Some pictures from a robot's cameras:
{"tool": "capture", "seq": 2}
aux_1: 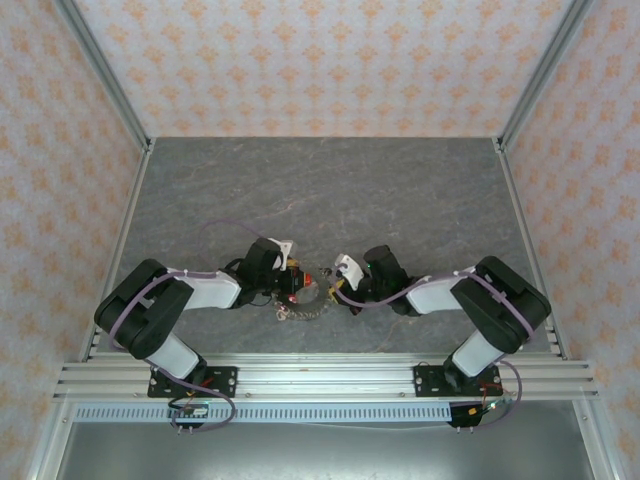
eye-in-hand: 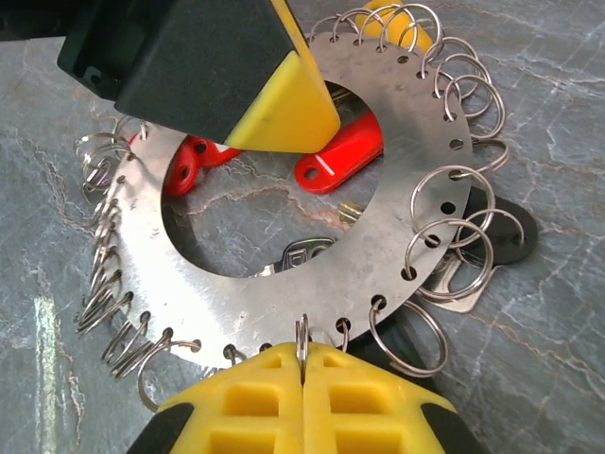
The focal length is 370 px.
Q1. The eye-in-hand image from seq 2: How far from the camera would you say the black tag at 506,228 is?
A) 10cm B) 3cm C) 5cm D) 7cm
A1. A) 10cm

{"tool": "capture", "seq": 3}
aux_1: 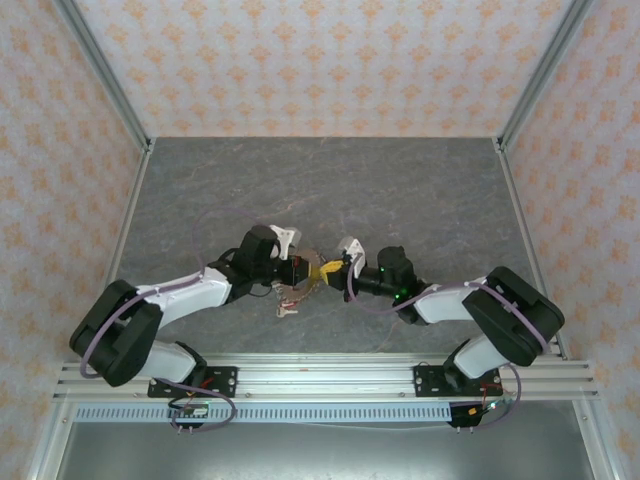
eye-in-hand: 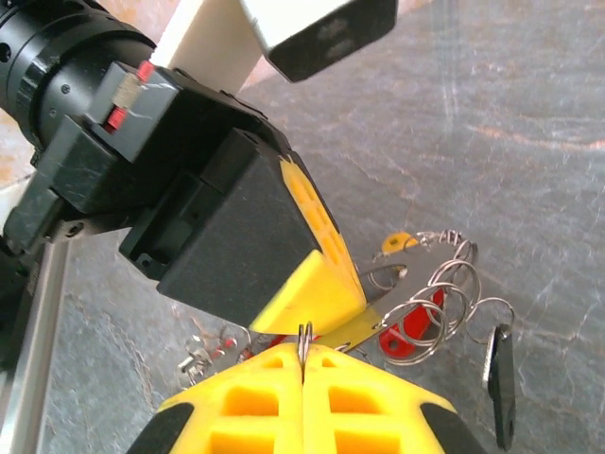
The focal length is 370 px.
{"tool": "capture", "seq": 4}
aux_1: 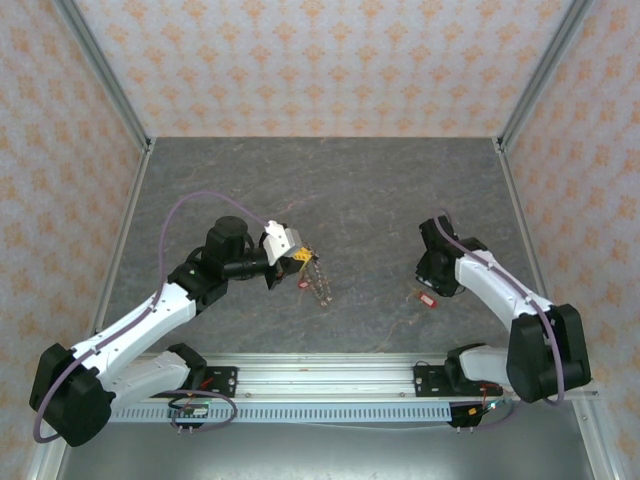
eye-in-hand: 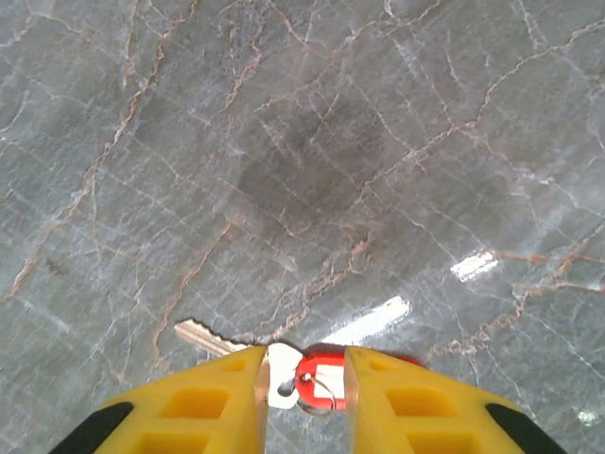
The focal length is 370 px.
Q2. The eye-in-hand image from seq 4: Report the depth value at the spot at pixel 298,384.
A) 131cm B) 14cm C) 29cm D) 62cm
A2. B) 14cm

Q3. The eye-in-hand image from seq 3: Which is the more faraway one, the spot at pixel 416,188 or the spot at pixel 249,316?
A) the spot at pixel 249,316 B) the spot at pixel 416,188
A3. B) the spot at pixel 416,188

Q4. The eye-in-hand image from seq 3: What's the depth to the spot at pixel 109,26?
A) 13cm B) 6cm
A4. A) 13cm

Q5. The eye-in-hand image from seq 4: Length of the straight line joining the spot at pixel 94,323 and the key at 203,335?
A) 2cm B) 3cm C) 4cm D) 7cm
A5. C) 4cm

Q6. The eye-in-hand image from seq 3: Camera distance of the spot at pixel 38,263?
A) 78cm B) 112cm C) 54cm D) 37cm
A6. D) 37cm

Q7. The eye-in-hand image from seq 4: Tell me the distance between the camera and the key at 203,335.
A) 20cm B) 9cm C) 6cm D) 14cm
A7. D) 14cm

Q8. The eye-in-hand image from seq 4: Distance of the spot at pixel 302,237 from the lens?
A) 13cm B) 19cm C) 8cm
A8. A) 13cm

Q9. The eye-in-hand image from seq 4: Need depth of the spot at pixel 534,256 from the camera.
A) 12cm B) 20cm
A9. A) 12cm

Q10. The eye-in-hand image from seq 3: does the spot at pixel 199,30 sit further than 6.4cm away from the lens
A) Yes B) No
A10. A) Yes

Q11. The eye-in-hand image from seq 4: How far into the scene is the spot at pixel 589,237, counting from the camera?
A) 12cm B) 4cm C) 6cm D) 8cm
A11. A) 12cm

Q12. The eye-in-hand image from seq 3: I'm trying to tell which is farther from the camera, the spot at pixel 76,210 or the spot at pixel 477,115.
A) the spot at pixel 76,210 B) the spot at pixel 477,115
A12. B) the spot at pixel 477,115

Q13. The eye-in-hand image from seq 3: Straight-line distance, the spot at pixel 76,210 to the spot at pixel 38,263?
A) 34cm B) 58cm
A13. A) 34cm

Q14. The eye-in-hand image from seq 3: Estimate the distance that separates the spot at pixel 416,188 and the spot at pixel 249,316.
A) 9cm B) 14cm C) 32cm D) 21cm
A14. D) 21cm

